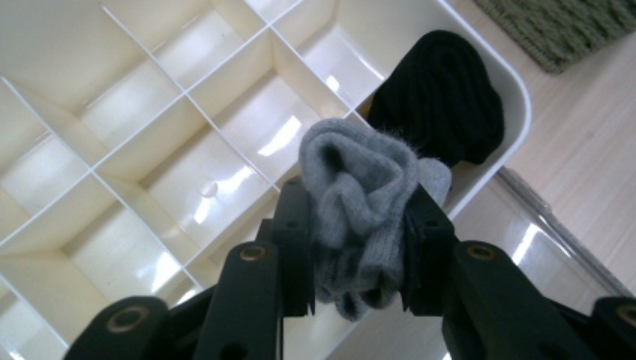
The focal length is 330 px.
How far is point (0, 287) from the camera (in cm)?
18.1
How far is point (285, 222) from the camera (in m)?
0.078
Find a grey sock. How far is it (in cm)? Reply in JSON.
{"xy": [360, 218], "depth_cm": 8.4}
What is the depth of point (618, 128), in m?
0.245
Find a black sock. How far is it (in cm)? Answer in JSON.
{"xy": [438, 96], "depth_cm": 14.6}
